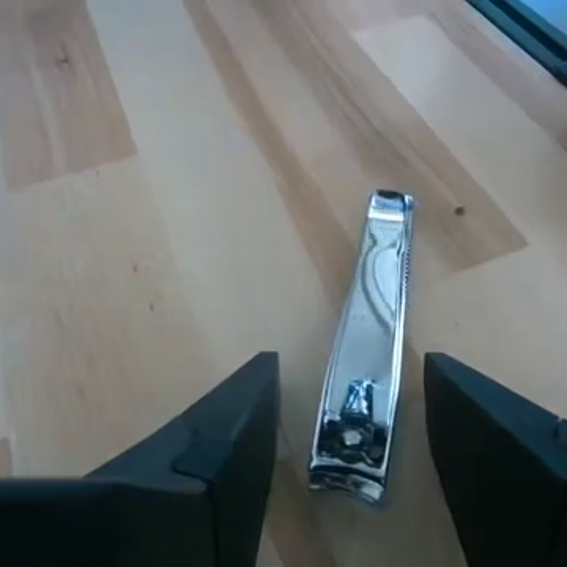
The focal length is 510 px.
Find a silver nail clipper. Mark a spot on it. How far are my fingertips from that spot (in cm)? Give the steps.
Where the fingertips would meet: pixel (359, 377), depth ≈ 11.0 cm
Silver nail clipper: pixel (352, 441), depth ≈ 9.5 cm
Forward = object depth − fingertip depth = 9.5 − 11.0 = -1.5 cm
Right of the fingertips ≈ -0.3 cm
Down from the fingertips ≈ 1.0 cm
Distance = √(forward² + right² + down²) = √((-1.5)² + (-0.3)² + 1.0²) = 1.8 cm
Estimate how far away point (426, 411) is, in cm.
10.4
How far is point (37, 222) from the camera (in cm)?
13.7
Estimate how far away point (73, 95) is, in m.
0.17
